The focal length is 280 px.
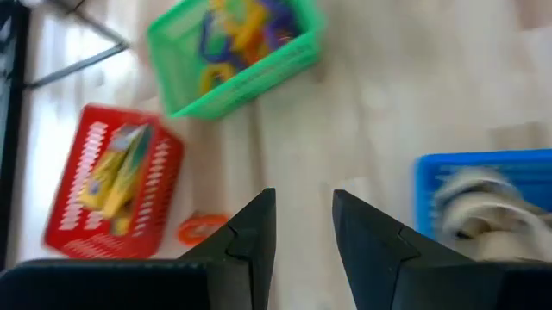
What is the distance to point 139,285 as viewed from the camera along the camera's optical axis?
0.115 feet

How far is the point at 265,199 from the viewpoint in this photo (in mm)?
94

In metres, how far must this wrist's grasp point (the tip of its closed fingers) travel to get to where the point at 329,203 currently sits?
0.14

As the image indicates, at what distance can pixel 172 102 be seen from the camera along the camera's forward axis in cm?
25.9

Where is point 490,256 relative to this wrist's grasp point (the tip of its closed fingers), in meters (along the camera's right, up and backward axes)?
(0.112, -0.038, -0.049)

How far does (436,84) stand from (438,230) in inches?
4.81

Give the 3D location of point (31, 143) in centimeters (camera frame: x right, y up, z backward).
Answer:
(-37.4, 2.1, -41.9)

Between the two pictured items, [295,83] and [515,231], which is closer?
[515,231]

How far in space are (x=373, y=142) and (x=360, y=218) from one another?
16.9 centimetres

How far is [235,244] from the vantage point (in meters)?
0.06

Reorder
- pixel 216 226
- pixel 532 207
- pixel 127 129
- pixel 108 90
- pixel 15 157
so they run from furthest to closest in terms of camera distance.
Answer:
pixel 15 157, pixel 108 90, pixel 127 129, pixel 216 226, pixel 532 207

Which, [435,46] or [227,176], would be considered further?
[227,176]

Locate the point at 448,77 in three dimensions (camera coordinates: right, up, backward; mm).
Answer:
(137, 64, -223)

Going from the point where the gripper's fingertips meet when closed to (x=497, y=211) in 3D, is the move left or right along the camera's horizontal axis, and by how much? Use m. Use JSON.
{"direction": "right", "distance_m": 0.115}

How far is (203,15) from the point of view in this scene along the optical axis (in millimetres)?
286

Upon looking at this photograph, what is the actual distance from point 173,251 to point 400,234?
0.896 feet

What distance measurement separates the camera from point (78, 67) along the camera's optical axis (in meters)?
0.41

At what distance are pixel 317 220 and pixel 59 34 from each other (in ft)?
1.65

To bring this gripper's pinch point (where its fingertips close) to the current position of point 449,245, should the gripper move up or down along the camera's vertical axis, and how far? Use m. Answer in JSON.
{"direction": "down", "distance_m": 0.033}

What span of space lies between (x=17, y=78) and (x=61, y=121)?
150 mm

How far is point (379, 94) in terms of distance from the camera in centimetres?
24.1

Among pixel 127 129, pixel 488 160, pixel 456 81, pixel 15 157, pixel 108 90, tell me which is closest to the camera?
pixel 488 160

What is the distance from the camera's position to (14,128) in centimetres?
43.5

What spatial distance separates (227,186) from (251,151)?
42 millimetres

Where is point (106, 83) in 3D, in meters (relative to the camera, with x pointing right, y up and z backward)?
(-0.234, 0.100, -0.378)

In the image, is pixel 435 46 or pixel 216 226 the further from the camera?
pixel 216 226

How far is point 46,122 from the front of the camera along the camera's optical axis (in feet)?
1.36
